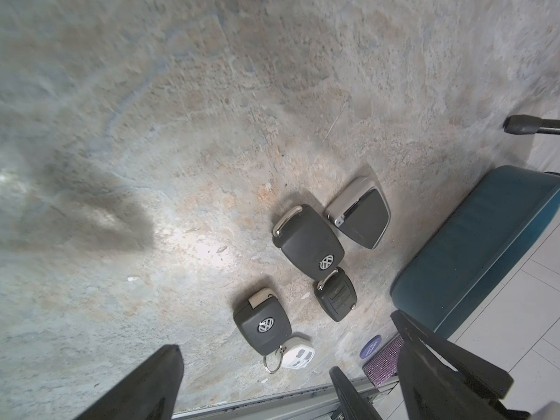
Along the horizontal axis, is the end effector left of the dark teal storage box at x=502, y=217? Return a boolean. true
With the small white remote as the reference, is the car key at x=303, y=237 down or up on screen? up
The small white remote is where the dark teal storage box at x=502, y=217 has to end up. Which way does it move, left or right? left
